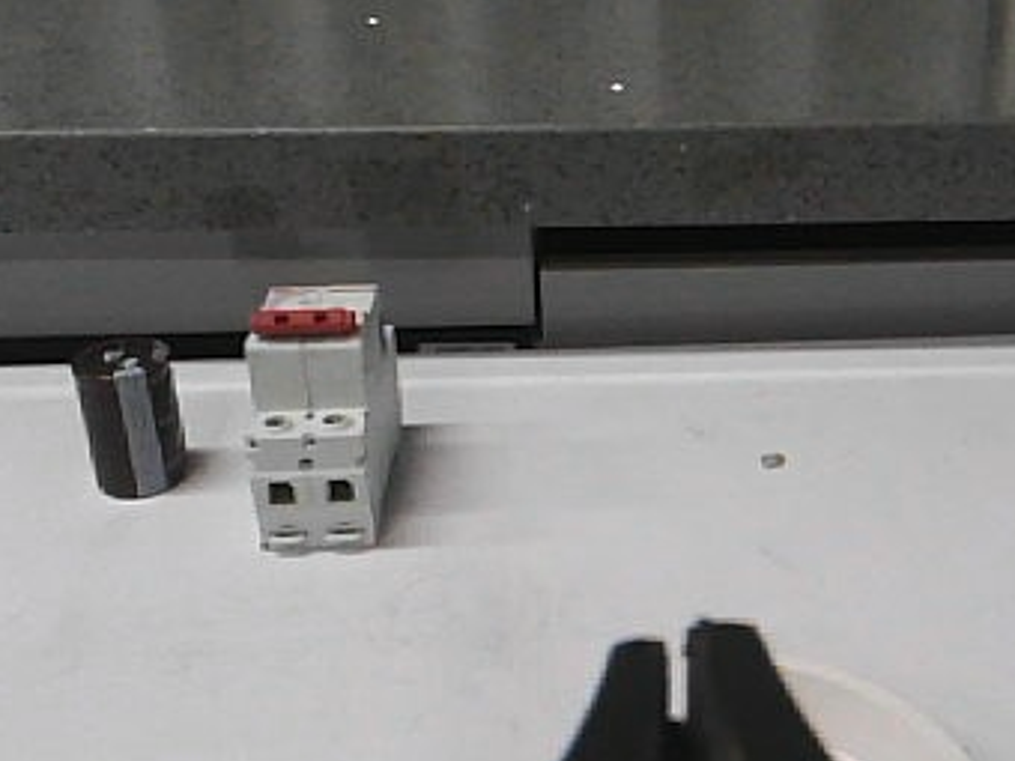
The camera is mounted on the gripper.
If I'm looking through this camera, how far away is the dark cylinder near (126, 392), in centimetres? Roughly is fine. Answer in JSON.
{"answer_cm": 48}
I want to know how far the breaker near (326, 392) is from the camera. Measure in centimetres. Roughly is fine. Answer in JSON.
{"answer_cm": 45}
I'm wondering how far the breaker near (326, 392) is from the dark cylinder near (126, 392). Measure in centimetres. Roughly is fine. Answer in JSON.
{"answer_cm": 7}
